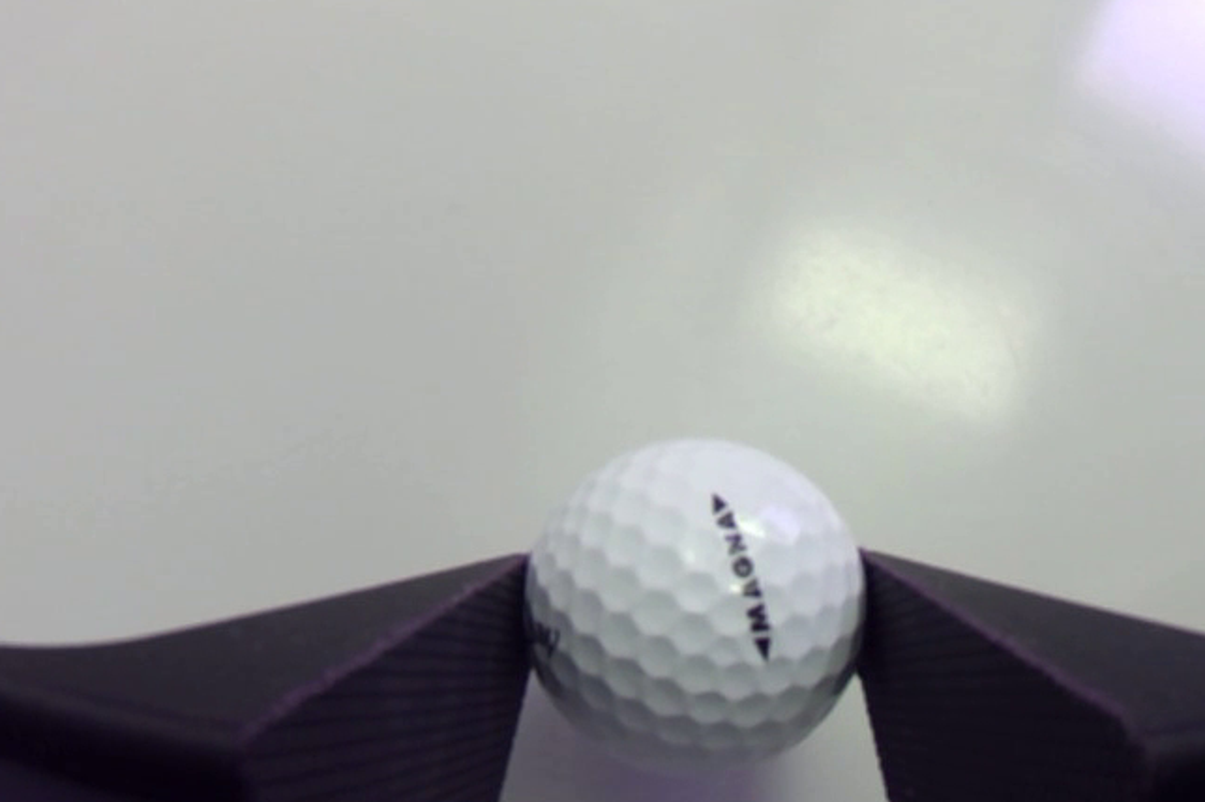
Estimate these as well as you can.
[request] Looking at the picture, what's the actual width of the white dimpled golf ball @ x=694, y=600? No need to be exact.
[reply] 5 cm
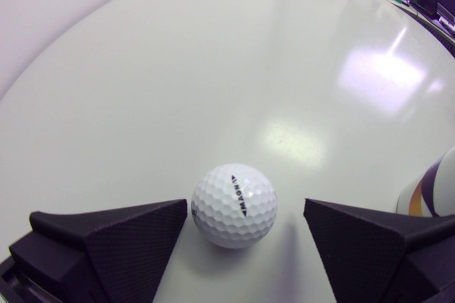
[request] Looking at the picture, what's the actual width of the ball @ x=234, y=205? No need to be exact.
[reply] 4 cm
